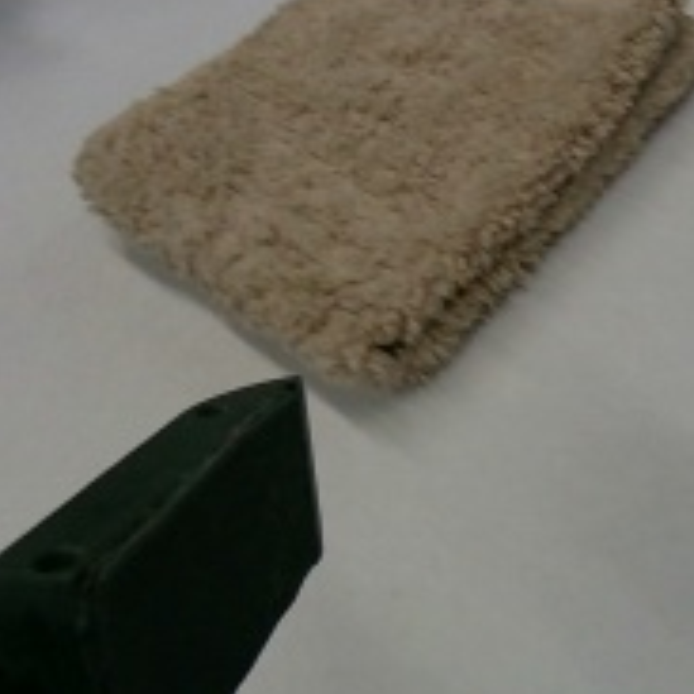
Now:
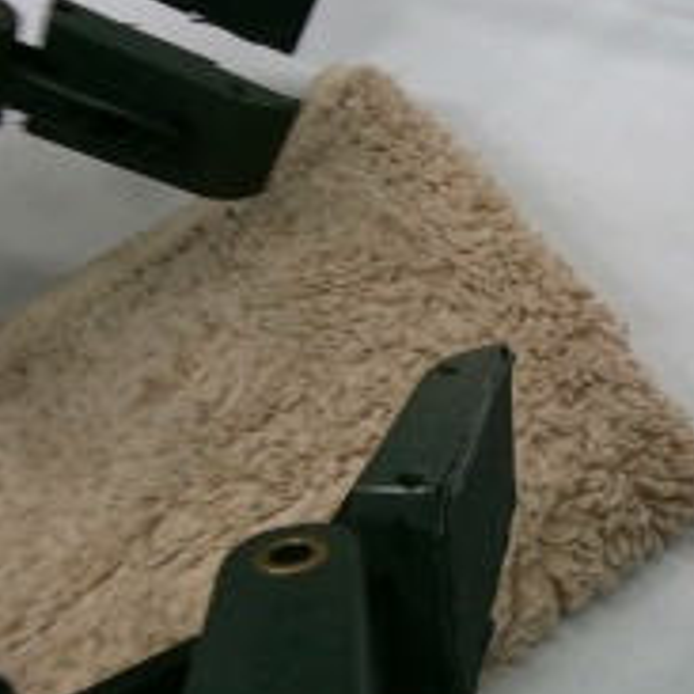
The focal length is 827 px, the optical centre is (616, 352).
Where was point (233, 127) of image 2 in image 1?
moved
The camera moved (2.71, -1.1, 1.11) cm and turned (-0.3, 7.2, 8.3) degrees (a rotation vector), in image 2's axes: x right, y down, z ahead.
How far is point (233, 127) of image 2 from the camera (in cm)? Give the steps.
In image 1: it moved, so can't triangulate
Depth ≈ 16.0 cm
